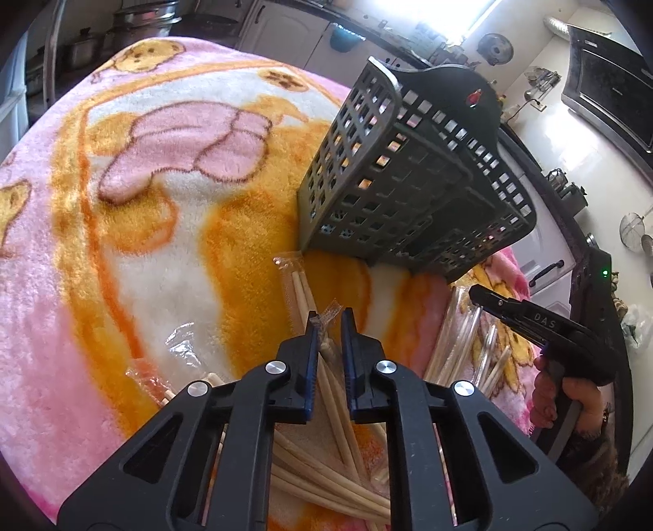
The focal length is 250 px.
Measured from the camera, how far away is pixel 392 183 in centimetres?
12.8

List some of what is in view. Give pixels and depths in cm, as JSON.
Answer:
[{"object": "blanket", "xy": [143, 204], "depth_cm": 13.1}, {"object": "dark grey perforated utensil basket", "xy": [412, 172], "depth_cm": 12.1}]

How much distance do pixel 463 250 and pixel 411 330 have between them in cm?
8.5

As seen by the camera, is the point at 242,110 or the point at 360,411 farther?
the point at 242,110

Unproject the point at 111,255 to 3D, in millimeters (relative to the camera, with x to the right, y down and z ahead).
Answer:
(-124, -3, 107)

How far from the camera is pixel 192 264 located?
5.19 inches

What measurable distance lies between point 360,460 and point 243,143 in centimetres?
26.1

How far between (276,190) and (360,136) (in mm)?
94

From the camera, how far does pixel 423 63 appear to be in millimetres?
1053

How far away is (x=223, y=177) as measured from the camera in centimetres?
17.3

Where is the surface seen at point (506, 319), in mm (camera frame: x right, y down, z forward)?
(173, 56, 191)

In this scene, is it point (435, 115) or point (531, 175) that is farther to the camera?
point (531, 175)

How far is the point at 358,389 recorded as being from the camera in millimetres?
73

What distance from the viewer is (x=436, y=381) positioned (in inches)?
6.44

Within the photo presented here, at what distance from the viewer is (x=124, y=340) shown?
92 mm

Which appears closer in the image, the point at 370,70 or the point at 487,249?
the point at 370,70

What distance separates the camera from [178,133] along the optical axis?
175mm

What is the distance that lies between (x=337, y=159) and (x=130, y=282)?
5.49 inches
